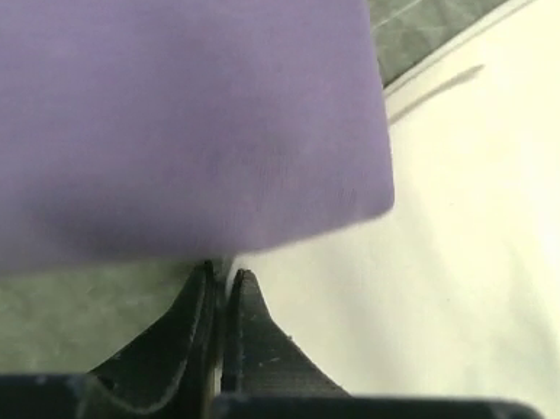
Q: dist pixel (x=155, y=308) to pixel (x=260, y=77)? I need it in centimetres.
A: 10.6
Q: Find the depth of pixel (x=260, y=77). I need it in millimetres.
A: 103
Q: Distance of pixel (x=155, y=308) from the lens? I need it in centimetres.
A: 18.5
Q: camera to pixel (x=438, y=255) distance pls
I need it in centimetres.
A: 21.2
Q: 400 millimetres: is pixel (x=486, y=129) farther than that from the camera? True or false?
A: false
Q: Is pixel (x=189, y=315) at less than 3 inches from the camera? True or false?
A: false
